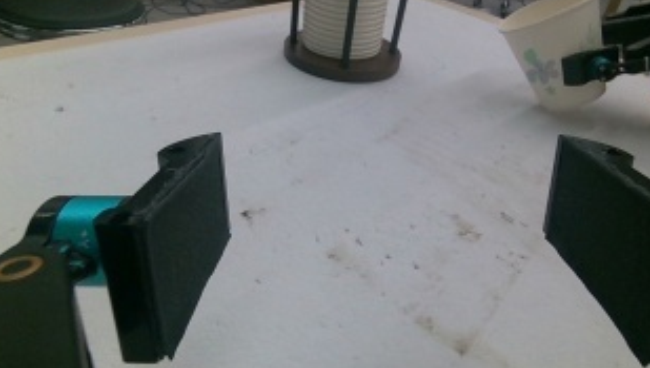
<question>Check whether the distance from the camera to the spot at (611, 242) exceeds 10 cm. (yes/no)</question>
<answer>No.</answer>
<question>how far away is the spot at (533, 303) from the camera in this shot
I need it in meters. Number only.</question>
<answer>0.210</answer>
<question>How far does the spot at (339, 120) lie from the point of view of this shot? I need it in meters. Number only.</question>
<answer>0.327</answer>
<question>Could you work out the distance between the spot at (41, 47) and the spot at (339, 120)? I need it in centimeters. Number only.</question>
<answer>24.7</answer>
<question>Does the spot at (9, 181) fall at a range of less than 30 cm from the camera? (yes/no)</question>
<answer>Yes.</answer>
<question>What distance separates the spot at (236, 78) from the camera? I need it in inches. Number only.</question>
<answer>14.2</answer>
